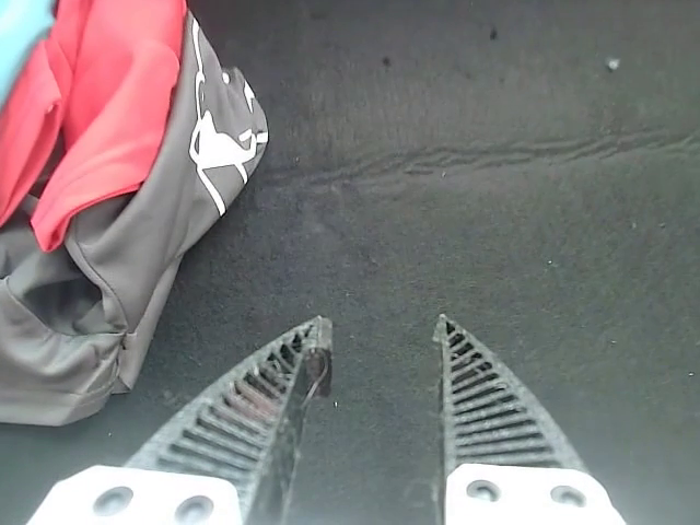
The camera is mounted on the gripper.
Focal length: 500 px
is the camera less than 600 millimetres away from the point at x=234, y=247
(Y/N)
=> Y.
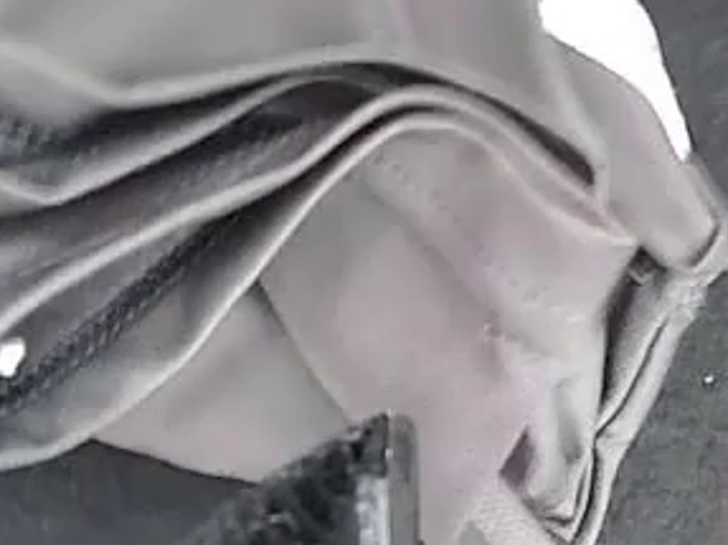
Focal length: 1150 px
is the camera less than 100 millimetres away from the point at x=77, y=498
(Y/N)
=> N.
